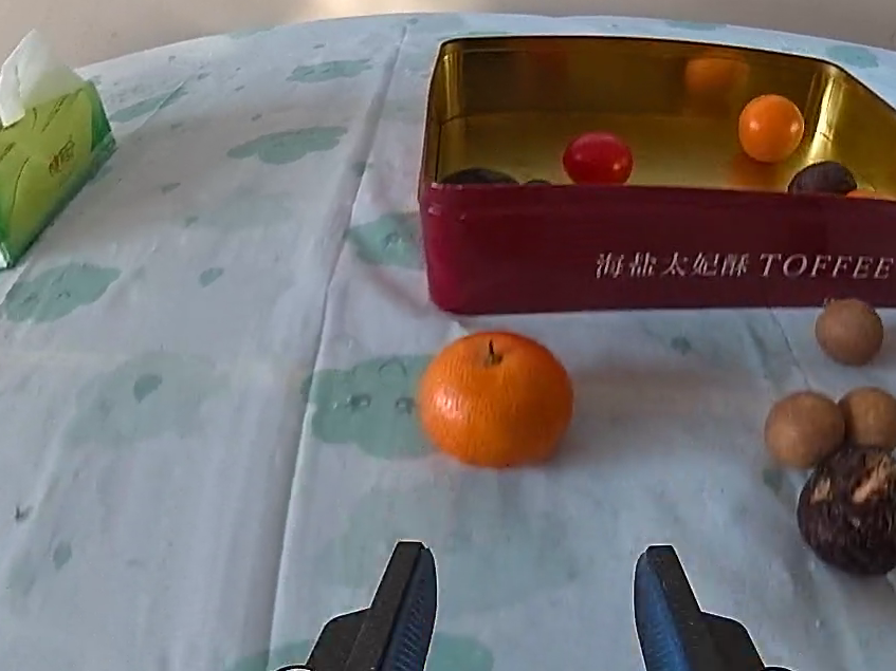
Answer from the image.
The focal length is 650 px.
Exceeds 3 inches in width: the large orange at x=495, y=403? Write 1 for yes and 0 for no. 0
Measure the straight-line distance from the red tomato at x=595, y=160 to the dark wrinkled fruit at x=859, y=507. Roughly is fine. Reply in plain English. Looks like 7 inches.
